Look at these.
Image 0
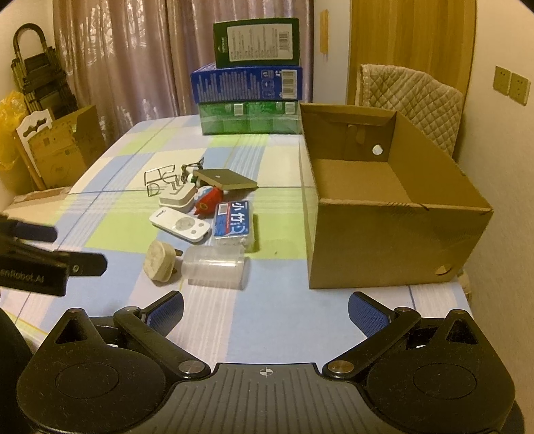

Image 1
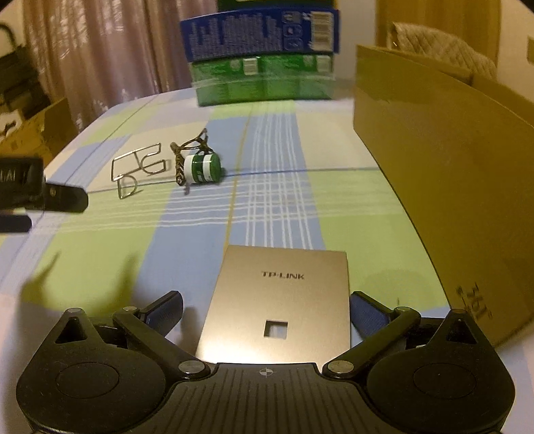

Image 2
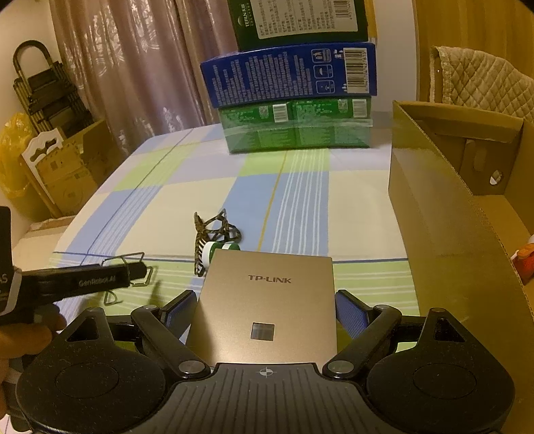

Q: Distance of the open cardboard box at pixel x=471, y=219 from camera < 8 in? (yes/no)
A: yes
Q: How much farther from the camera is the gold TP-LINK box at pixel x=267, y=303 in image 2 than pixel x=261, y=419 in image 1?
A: 3.7 in
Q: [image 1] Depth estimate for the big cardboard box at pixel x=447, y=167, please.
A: 5.5 in
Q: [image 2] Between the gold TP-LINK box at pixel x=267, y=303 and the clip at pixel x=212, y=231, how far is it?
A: 6.8 in
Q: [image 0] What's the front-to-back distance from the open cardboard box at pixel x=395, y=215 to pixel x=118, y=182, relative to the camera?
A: 12.1 in
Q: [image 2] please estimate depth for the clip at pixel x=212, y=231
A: 11.4 in
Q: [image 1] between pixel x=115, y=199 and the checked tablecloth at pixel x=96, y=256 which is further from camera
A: pixel x=115, y=199
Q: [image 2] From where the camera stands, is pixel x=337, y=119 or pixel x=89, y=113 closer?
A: pixel x=337, y=119
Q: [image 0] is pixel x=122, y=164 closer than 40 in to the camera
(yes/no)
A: yes
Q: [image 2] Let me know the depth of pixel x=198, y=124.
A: 58.4 in
